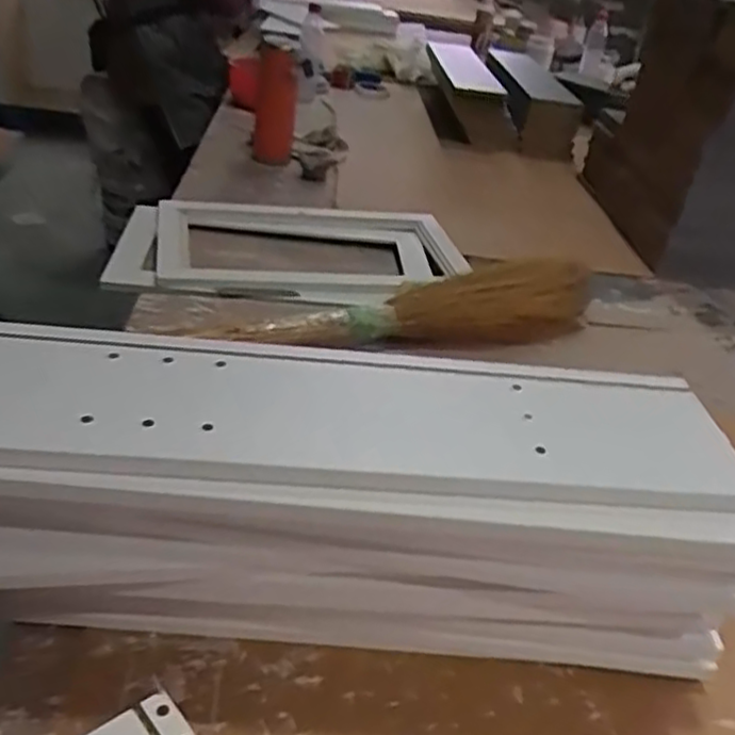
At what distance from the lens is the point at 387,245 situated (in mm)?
1105

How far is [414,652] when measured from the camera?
1.733 feet

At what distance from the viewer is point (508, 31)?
234.0 cm

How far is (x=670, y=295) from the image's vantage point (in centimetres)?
113.6

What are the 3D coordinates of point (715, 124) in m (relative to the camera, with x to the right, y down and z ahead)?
(0.486, -0.340, 1.067)

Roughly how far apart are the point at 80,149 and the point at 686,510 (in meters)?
2.213

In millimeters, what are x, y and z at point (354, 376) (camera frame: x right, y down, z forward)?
(-9, 6, 489)

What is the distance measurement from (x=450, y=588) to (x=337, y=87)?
1.655 meters

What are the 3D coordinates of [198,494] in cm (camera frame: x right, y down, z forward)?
(-8.8, 6.7, 39.9)

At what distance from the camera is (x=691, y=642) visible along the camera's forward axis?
509mm

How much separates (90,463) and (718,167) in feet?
3.289

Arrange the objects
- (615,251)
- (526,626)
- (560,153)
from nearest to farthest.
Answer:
(526,626)
(615,251)
(560,153)

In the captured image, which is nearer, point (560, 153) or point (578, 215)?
point (578, 215)

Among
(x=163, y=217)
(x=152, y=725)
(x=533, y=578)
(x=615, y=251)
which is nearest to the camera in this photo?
(x=152, y=725)

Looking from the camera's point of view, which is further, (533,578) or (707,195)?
(707,195)

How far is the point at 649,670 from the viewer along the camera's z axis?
1.741 ft

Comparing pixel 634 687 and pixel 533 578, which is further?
pixel 634 687

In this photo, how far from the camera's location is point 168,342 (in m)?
0.483

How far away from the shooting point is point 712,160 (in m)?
1.078

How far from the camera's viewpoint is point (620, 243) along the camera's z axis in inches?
49.42

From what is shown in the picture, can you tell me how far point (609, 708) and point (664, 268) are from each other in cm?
83.4

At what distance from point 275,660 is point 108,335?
240 millimetres
